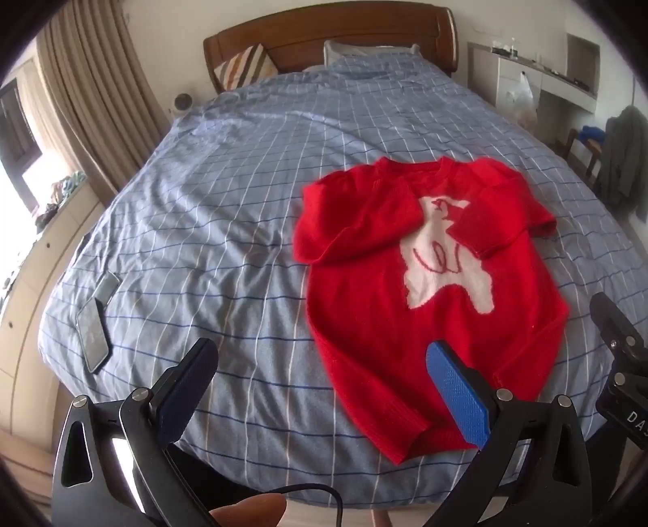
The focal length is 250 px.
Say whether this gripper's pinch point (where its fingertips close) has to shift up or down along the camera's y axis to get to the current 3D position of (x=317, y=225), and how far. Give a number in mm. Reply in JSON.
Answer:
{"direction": "up", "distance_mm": 94}

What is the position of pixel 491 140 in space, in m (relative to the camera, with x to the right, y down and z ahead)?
(0.454, -0.342, 0.480)

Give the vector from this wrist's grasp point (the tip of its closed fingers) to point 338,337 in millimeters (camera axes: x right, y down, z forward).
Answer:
(18, 36, 123)

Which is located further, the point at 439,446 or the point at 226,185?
the point at 226,185

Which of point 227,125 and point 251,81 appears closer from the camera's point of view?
point 227,125

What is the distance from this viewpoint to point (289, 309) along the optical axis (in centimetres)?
28.7

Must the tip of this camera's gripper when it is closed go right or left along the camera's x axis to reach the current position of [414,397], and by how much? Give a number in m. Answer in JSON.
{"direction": "right", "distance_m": 0.092}

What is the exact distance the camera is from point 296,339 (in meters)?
0.26

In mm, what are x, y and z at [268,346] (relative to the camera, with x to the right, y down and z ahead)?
(-59, 87, 266)

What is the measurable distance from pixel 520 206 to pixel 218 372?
472mm

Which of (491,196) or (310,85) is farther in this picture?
(310,85)

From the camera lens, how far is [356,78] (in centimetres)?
100.0

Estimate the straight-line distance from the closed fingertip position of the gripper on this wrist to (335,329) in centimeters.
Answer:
13.2

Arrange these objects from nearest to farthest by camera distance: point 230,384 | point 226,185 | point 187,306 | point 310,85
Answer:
point 230,384 < point 187,306 < point 226,185 < point 310,85

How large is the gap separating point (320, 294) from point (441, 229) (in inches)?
7.48

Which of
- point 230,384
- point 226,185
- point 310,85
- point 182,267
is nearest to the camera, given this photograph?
point 230,384

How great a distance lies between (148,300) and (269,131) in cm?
61.3

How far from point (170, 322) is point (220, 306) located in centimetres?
8.4

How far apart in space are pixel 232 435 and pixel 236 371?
0.261 feet

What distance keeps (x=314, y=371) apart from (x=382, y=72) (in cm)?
144.8

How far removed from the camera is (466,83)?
4.371 ft

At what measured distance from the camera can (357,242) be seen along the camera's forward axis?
1.035 ft

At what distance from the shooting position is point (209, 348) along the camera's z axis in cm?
9.8

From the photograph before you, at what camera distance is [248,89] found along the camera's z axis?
41.25 inches

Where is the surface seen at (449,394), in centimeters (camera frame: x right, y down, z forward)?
(5.3, 5.1, 8.3)

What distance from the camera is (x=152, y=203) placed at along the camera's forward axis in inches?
20.71

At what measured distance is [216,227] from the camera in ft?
1.32
